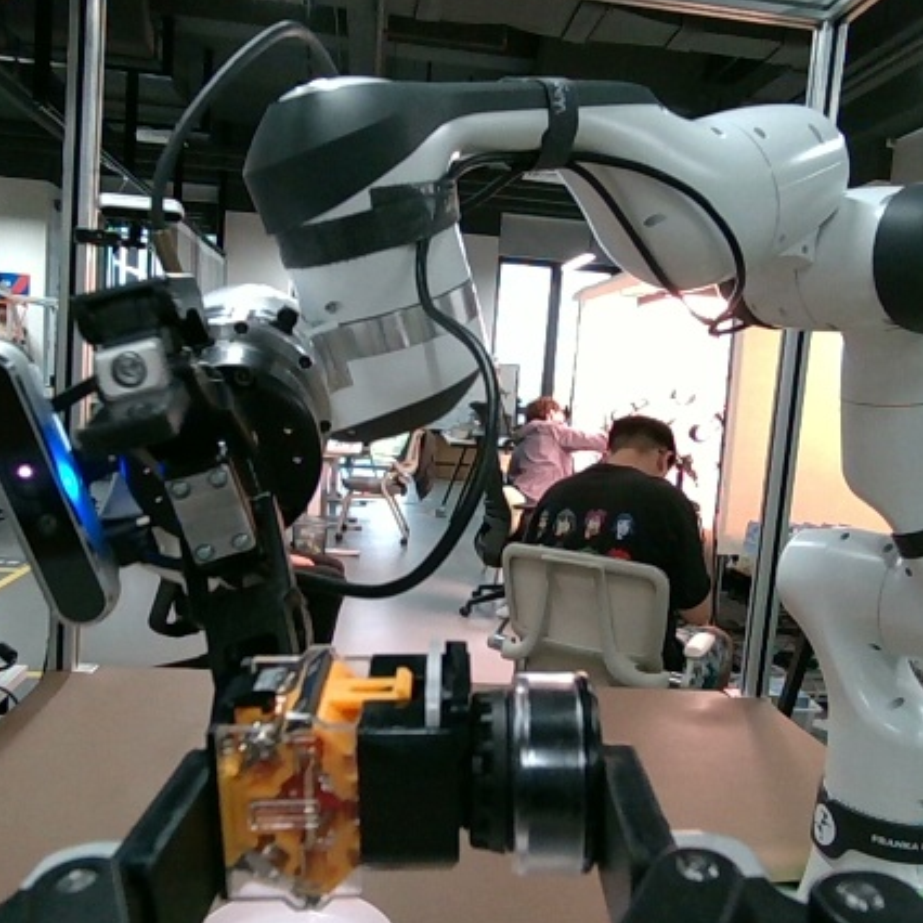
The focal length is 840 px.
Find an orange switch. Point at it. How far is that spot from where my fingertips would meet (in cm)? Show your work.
Where the fingertips would meet: pixel (413, 781), depth ≈ 16.4 cm
Orange switch: pixel (334, 776), depth ≈ 14.5 cm
Ahead = object depth - fingertip depth = 14.5 - 16.4 = -1.9 cm
Right of the fingertips ≈ -1.2 cm
Down from the fingertips ≈ -0.8 cm
Distance = √(ahead² + right² + down²) = √((-1.9)² + (-1.2)² + (-0.8)²) = 2.4 cm
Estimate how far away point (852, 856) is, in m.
0.807
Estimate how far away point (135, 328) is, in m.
0.355
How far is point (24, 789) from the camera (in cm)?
100.9
